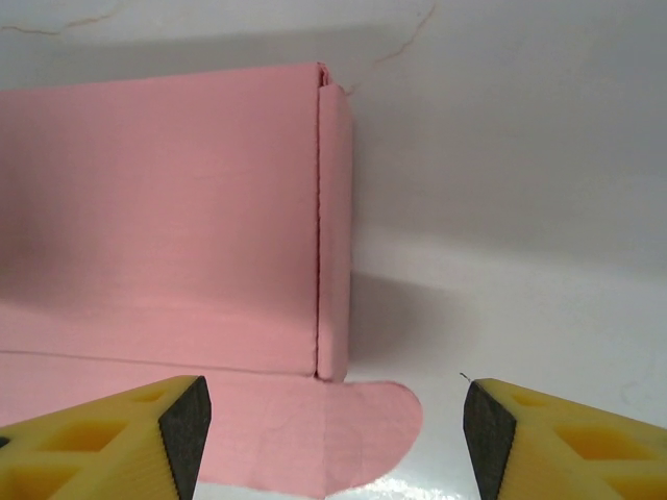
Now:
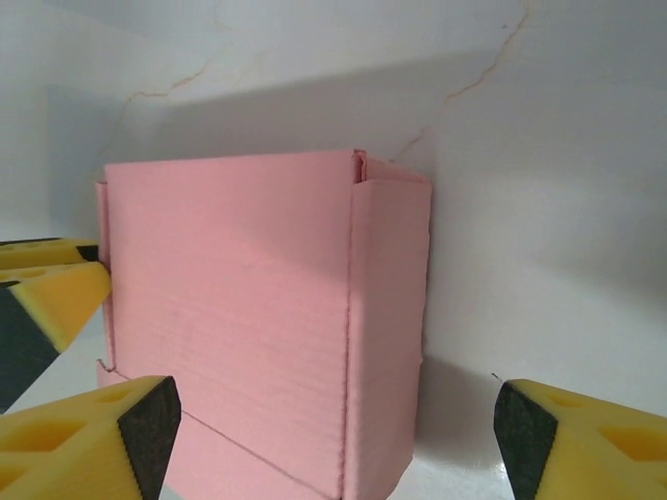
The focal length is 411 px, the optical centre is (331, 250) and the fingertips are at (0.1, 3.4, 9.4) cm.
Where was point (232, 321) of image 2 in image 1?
[181, 236]
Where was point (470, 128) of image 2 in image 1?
[393, 86]
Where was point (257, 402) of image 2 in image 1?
[223, 309]
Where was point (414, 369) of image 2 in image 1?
[347, 281]
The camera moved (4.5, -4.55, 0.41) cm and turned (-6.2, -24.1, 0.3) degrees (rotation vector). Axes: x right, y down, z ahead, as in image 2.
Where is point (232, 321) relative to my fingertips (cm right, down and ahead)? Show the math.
In image 1: (181, 236)
Lens distortion: small
With the camera's turn undone = (181, 236) rotated by (6.2, 24.1, -0.3) degrees = (360, 193)
Parallax in x = 360 - 232 = 128 px
Pixels from centre = 360 - 331 = 29 px
Depth = (focal length * move right - pixels from centre * move ahead) / parallax = (411 * 4.5 - 29 * 0.41) / 128 = (1849.5 - 11.89) / 128 = 1837.61 / 128 = 14.4 cm
Right of the camera = (x - centre x) * depth / focal length = (232 - 331) * 14.4 / 411 = -3.5 cm
Down from the camera = (y - centre y) * depth / focal length = (321 - 250) * 14.4 / 411 = 2.5 cm
Offset = (right, down, depth) - fingertips = (-3.5, 2.5, 14.4) - (0.1, 3.4, 9.4) = (-3.6, -0.9, 5.0) cm
Is that point where the fingertips would close? no
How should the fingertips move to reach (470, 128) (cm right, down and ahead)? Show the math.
In image 1: (393, 86)
Lens distortion: small
With the camera's turn undone = (393, 86) rotated by (6.2, 24.1, -0.3) degrees = (604, -6)
Parallax in x = 604 - 470 = 134 px
Pixels from centre = 604 - 331 = 273 px
Depth = (focal length * move right - pixels from centre * move ahead) / parallax = (411 * 4.5 - 273 * 0.41) / 134 = (1849.5 - 111.93) / 134 = 1737.57 / 134 = 13.0 cm
Right of the camera = (x - centre x) * depth / focal length = (470 - 331) * 13.0 / 411 = 4.4 cm
Down from the camera = (y - centre y) * depth / focal length = (128 - 250) * 13.0 / 411 = -3.9 cm
Offset = (right, down, depth) - fingertips = (4.4, -3.9, 13.0) - (0.1, 3.4, 9.4) = (4.3, -7.3, 3.6) cm
Is that point where the fingertips would close? no
